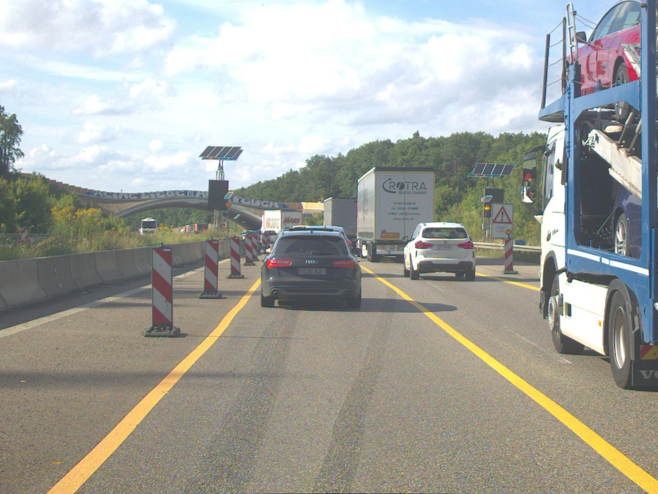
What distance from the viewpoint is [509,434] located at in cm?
1043

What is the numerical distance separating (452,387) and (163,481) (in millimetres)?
5598

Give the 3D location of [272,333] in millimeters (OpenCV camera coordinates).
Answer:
(-780, 1185, 19439)

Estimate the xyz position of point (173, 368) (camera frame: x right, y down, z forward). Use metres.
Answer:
(-1.61, 1.25, 14.63)

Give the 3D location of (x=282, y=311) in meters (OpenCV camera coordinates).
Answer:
(-0.81, 1.10, 24.41)

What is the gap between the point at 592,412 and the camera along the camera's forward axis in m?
11.6

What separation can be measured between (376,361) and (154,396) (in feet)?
13.4

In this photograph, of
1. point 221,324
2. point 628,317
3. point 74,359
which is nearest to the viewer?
point 628,317

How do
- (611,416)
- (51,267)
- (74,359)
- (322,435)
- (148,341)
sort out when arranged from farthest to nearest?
1. (51,267)
2. (148,341)
3. (74,359)
4. (611,416)
5. (322,435)

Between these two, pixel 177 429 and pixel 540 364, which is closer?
pixel 177 429

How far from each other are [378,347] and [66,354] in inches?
159

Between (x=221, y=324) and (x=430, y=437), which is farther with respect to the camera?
(x=221, y=324)

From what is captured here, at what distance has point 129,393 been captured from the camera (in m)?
12.5

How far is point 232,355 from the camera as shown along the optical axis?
16.2m

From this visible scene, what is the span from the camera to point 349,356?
16.4 meters

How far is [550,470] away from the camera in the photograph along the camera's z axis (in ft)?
28.7

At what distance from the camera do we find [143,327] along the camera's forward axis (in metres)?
19.9

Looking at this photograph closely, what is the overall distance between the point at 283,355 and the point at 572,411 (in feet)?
16.9

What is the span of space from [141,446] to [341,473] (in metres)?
1.64

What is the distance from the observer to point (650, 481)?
28.2 feet

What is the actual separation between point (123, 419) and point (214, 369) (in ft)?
12.3

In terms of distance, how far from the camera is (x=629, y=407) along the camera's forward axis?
12.1 meters

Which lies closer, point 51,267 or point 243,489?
point 243,489
